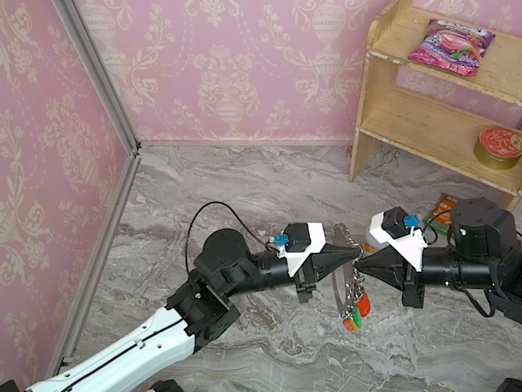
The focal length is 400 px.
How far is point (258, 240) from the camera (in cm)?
52.5
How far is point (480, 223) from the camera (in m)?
0.477
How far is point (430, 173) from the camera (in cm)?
116.4
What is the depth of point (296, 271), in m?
0.559
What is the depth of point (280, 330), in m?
0.870
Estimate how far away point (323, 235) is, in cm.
51.6
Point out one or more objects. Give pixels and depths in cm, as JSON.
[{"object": "red round tin", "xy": [498, 148], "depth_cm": 87.3}, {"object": "wooden two-tier shelf", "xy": [501, 158], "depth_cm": 86.3}]
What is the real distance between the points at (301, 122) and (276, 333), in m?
0.613
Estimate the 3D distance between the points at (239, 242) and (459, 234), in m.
0.280
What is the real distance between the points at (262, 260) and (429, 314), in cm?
49.6
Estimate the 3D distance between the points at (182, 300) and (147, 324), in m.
0.053
